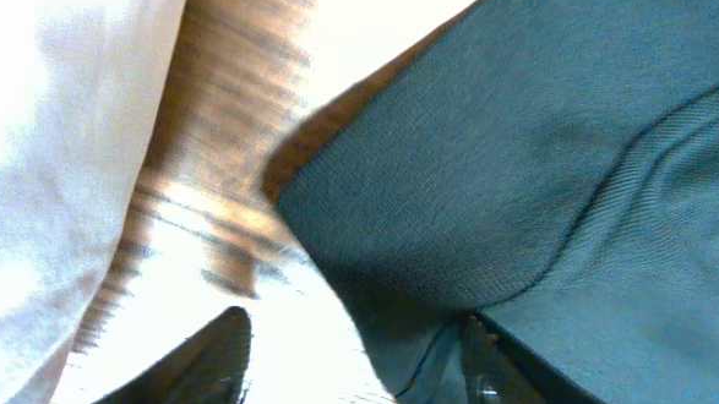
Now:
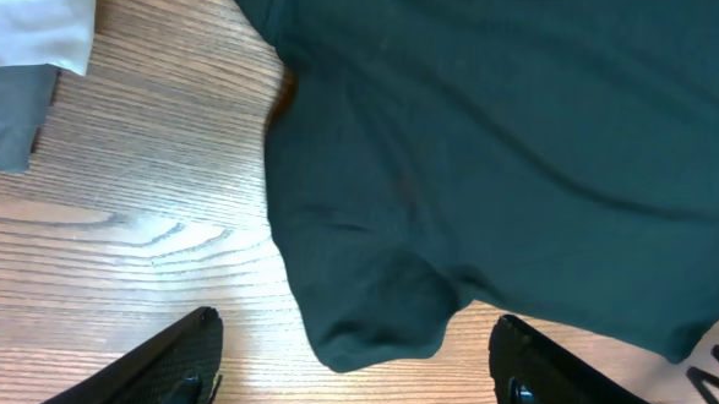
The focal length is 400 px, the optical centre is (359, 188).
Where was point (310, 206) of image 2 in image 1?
out of view
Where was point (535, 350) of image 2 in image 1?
on the gripper
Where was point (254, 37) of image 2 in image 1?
[363, 366]
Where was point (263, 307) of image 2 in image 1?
out of view
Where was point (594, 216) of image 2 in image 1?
out of view
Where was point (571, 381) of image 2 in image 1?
on the gripper
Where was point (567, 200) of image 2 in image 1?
out of view
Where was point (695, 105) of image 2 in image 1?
out of view
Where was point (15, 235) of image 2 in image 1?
out of view
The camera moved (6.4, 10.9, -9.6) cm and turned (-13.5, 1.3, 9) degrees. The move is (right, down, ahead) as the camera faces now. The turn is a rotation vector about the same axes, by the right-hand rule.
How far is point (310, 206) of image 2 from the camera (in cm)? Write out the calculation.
Same point in image 1: out of view, so can't triangulate
Estimated depth ≈ 28.1 cm
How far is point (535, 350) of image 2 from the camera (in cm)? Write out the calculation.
Same point in image 1: it moves with the camera, so can't triangulate
Estimated depth ≈ 7.3 cm
